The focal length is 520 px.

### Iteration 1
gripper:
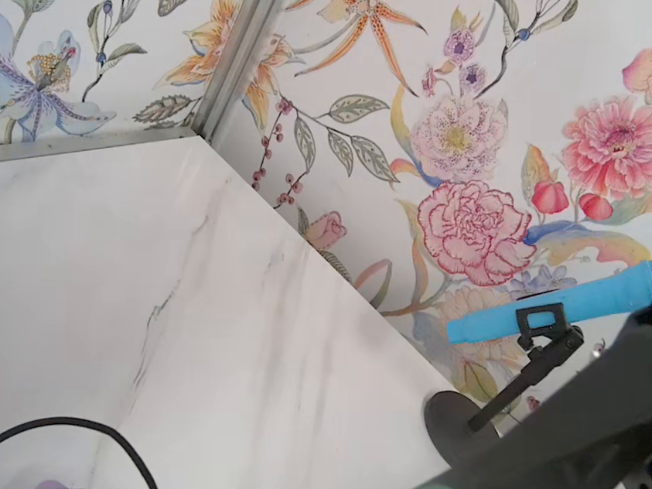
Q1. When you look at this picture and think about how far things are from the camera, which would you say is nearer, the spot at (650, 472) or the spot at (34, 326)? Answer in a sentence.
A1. Pretty sure it's the spot at (650, 472).

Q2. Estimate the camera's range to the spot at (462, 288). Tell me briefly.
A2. Somewhere near 72.9 centimeters.

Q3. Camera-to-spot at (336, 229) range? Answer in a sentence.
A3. Its depth is about 80.3 centimeters.


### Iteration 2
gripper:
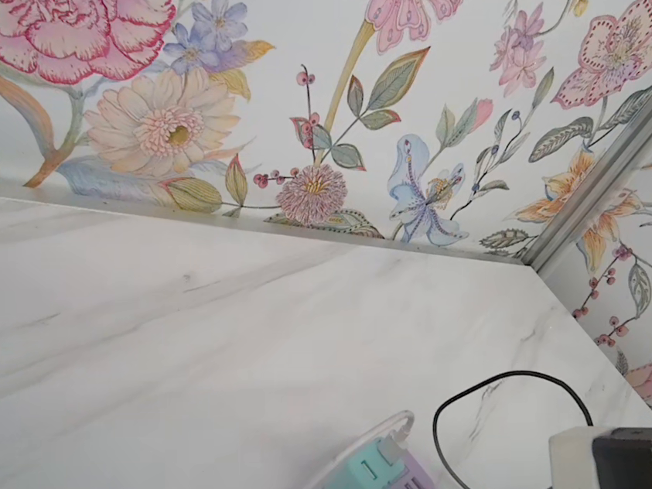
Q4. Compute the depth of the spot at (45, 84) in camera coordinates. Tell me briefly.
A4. 45.2 centimeters from the camera.

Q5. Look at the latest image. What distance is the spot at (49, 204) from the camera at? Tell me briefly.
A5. Roughly 46.4 centimeters from the viewpoint.


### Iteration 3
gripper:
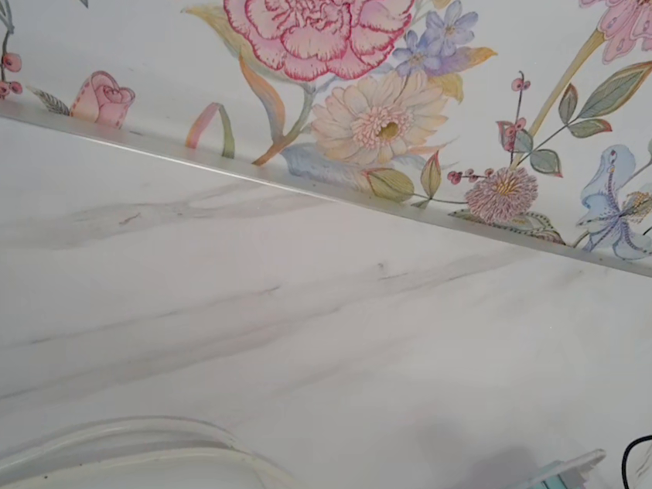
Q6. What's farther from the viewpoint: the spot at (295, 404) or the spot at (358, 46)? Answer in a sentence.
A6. The spot at (358, 46) is further.

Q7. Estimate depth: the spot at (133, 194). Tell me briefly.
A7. Close to 45.1 centimeters.


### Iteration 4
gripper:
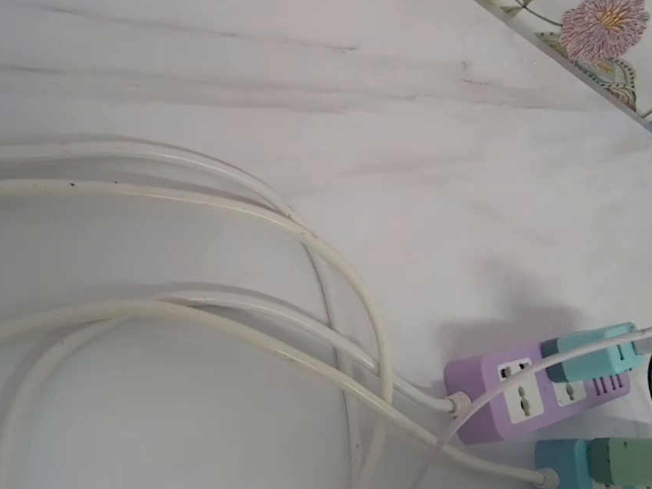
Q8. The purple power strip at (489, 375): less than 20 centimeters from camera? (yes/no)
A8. no

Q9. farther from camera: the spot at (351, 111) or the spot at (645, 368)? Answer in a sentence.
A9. The spot at (645, 368) is further away.

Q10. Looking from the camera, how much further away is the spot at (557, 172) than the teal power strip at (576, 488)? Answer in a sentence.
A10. It's 15.6 centimeters farther away.


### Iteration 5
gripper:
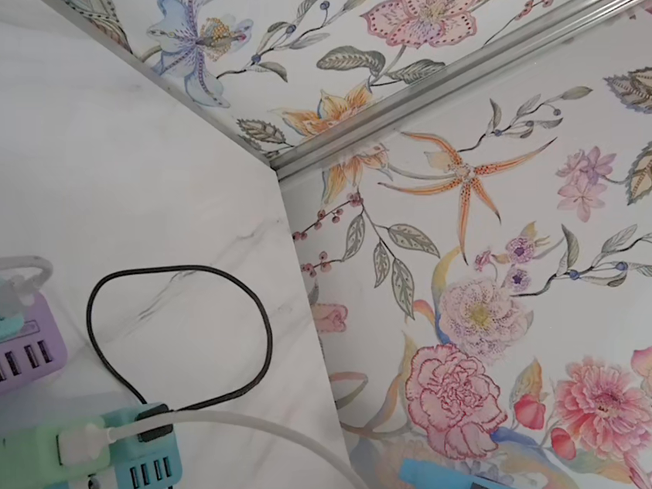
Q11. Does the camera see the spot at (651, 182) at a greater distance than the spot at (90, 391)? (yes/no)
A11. yes

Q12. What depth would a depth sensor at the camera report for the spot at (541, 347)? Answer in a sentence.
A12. It's roughly 69.2 centimeters from the lens.

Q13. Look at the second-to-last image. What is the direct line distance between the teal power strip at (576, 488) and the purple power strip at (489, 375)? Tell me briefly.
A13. Somewhere around 9.5 centimeters.

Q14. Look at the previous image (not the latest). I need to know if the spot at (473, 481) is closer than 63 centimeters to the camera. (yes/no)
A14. yes

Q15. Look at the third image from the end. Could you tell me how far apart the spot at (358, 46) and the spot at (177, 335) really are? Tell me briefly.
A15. 29.4 centimeters

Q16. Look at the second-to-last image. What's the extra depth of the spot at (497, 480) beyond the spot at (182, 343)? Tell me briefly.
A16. Approximately 7.5 centimeters.

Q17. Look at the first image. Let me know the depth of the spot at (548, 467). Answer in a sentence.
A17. I'd estimate 11.0 centimeters.

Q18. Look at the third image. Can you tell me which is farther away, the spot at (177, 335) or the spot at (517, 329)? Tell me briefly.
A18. Looks like the spot at (517, 329).

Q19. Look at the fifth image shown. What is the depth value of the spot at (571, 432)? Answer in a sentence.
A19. I'd estimate 65.4 centimeters.

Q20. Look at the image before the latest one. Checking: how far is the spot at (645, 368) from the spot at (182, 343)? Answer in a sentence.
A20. I get 41.1 centimeters.

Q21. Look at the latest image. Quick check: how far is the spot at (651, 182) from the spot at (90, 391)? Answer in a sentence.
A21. They're about 69.7 centimeters apart.

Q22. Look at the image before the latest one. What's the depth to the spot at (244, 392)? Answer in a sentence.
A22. I'd estimate 24.6 centimeters.

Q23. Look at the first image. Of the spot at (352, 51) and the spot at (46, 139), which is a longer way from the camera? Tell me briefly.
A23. Probably the spot at (352, 51).

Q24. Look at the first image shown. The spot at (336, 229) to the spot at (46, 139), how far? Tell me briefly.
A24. Roughly 39.8 centimeters in a straight line.

